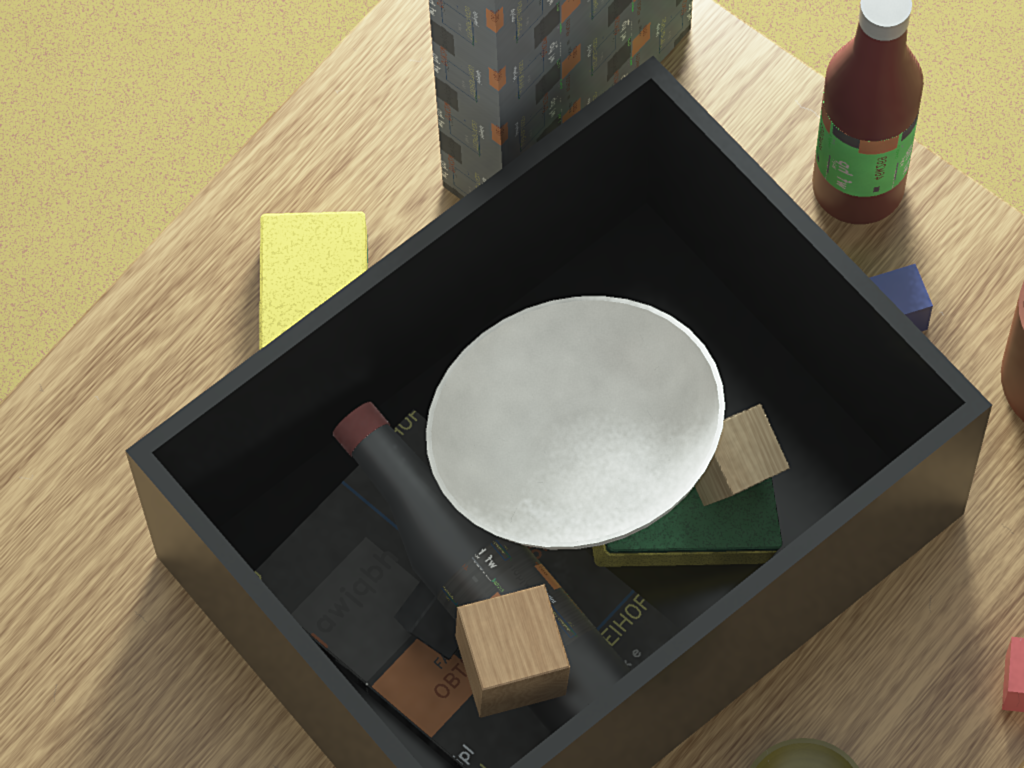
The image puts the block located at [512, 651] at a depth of two hundred four centimetres.
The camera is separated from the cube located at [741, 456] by two hundred seventeen centimetres.
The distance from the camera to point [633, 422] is two hundred sixteen centimetres.
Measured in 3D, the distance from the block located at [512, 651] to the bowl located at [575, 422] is nineteen centimetres.
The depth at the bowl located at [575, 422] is two hundred seventeen centimetres.
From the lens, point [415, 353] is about two hundred twenty-five centimetres away.
